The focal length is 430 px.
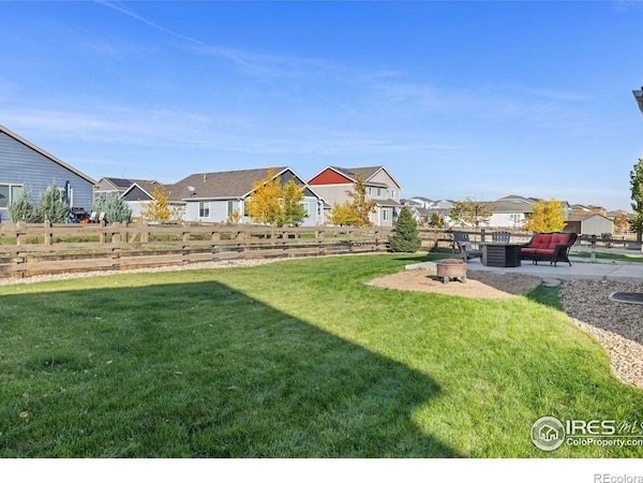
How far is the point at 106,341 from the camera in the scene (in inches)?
195

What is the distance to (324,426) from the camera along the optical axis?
3.05m

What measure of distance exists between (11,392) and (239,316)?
3220mm

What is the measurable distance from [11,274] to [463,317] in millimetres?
10329

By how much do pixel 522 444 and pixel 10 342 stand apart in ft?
17.1

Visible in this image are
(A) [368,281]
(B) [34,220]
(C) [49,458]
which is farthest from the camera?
(B) [34,220]

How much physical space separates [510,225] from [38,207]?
66.1 m

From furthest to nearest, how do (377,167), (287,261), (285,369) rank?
(377,167) > (287,261) > (285,369)

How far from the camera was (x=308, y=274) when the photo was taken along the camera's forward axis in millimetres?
11295

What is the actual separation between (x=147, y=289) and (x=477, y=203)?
6146 centimetres

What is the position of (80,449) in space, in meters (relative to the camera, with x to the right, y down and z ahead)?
(-1.49, 1.28, 2.68)

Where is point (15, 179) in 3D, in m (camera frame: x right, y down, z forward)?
(-17.05, -3.43, 24.12)

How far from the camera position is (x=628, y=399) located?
352 centimetres

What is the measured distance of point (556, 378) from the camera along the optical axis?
3.99 metres

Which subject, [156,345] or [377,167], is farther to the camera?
[377,167]

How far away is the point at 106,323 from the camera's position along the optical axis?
227 inches

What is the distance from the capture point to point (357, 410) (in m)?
3.31

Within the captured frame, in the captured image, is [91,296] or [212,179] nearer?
[91,296]

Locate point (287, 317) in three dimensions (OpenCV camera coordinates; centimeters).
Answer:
(-50, 111, 637)

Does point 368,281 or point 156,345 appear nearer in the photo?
point 156,345

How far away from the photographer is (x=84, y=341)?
494 cm

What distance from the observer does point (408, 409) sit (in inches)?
131

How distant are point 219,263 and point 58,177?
1771 centimetres
